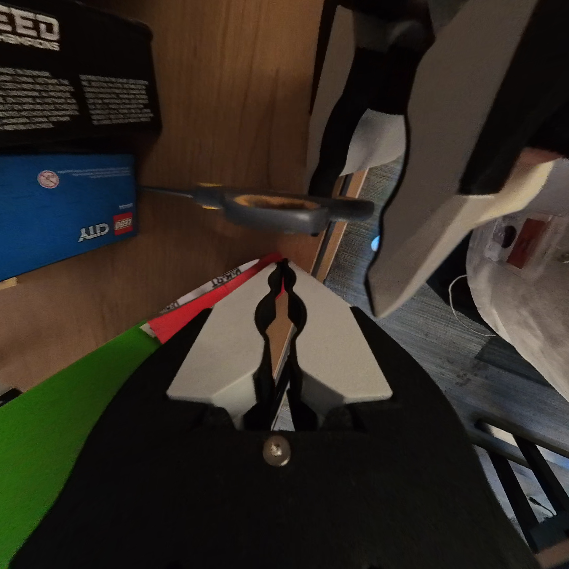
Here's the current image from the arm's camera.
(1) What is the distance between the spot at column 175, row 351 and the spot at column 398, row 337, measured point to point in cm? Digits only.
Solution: 160.1
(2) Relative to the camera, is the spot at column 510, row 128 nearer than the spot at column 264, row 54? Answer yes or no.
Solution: Yes.
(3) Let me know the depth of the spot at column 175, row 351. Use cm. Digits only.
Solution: 7.8
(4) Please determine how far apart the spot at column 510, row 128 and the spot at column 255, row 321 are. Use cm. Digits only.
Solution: 8.5
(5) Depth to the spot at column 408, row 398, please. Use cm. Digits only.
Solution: 6.4
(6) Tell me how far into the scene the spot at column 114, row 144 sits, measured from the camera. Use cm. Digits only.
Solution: 20.1
